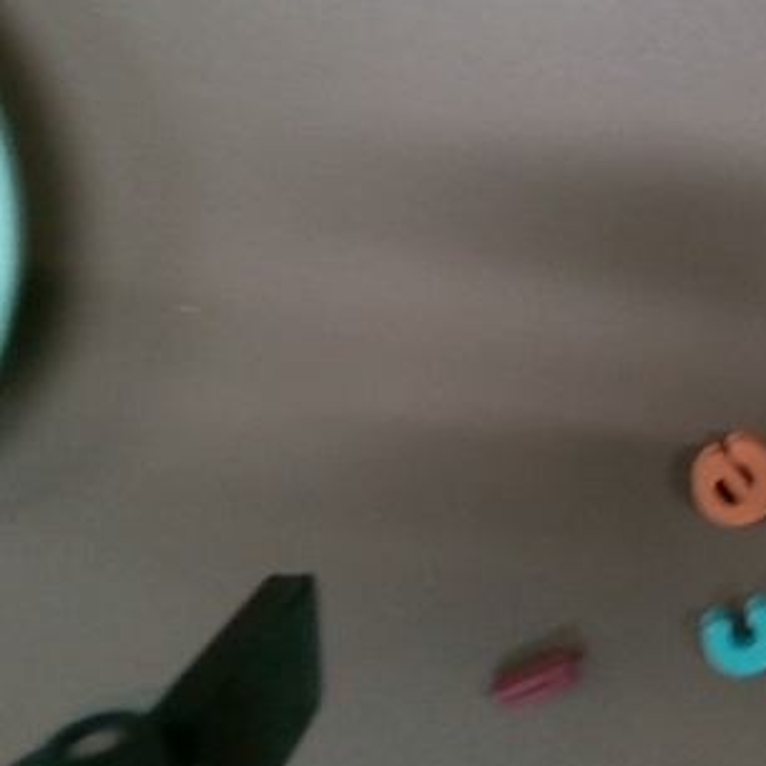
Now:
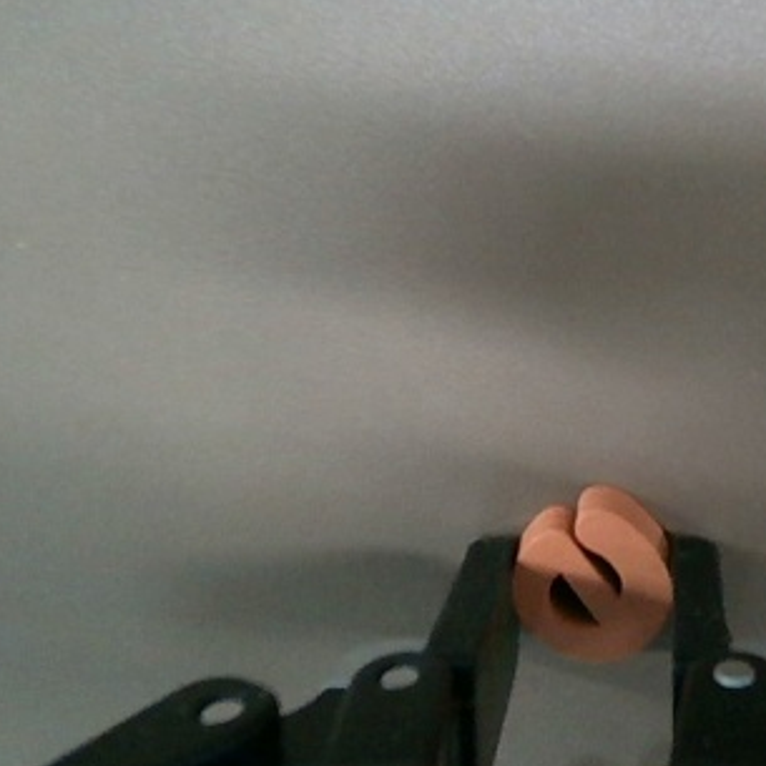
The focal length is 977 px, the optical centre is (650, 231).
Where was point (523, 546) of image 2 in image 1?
[696, 464]
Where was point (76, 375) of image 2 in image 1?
[447, 385]
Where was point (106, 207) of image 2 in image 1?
[468, 295]
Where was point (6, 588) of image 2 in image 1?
[400, 507]
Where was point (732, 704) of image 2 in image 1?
on the gripper
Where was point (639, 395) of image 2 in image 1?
[751, 378]
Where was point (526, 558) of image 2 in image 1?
[699, 471]
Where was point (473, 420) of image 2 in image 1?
[663, 397]
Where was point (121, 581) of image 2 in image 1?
[466, 498]
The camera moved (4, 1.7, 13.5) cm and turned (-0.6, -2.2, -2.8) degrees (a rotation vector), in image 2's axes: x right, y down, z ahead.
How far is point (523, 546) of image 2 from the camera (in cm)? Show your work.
In image 1: (696, 464)
Lens distortion: small
With the camera's turn undone = (696, 464) rotated by (0.6, 2.2, 2.8) degrees = (722, 457)
Disparity in x = 722 - 523 = 199 px
Pixels from centre = 722 - 650 = 72 px
Depth = (focal length · move right - pixels from centre · move ahead) / disparity = (977 · 4 - 72 · 13.5) / 199 = (3908 - 972) / 199 = 2936 / 199 = 14.8 cm
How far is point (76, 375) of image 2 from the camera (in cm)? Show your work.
In image 1: (447, 385)
Lens distortion: small
With the camera's turn undone = (447, 385) rotated by (0.6, 2.2, 2.8) degrees = (479, 364)
Disparity in x = 479 - 76 = 403 px
Pixels from centre = 479 - 650 = -171 px
Depth = (focal length · move right - pixels from centre · move ahead) / disparity = (977 · 4 - (-171) · 13.5) / 403 = (3908 - (-2308.5)) / 403 = 6216.5 / 403 = 15.4 cm
